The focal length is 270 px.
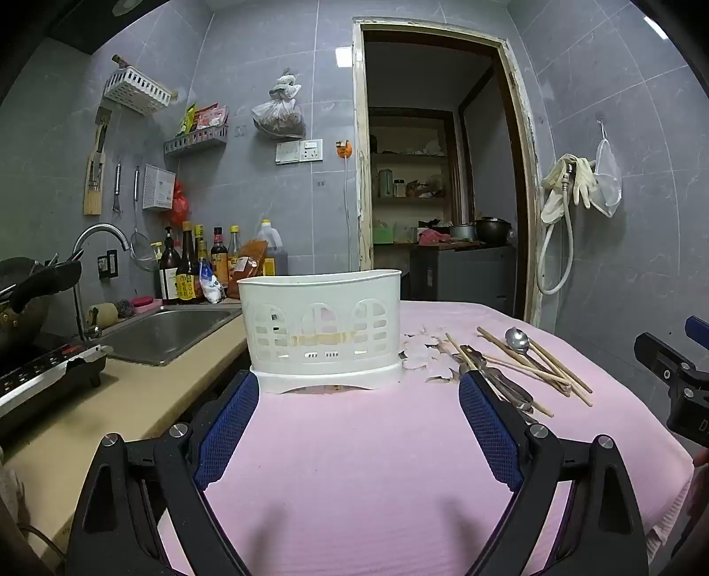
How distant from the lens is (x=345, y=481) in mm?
160

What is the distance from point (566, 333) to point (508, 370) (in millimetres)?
870

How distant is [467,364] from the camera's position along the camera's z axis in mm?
324

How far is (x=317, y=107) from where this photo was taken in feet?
2.70

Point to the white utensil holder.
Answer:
(321, 330)

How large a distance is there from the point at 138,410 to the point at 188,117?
3.491 feet

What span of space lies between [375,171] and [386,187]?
0.557ft

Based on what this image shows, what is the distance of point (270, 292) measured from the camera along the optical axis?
10.75 inches

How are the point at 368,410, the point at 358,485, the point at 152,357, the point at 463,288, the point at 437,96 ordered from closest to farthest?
the point at 358,485 < the point at 368,410 < the point at 152,357 < the point at 463,288 < the point at 437,96

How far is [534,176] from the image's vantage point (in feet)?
2.82

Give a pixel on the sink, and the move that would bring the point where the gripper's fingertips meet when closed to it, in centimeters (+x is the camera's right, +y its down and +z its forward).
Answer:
(166, 330), offset (-58.3, 6.2, 55.8)

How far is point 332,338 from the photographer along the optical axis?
0.28m

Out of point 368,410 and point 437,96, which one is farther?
point 437,96

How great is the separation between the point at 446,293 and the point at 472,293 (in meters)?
0.15

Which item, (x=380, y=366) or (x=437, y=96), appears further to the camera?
(x=437, y=96)

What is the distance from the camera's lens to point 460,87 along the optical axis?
5.126 ft

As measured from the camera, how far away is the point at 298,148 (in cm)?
85.1

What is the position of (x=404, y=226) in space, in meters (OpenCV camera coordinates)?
(0.405, -0.613, 2.204)

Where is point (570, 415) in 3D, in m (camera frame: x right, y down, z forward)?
(0.217, 0.118, 0.193)
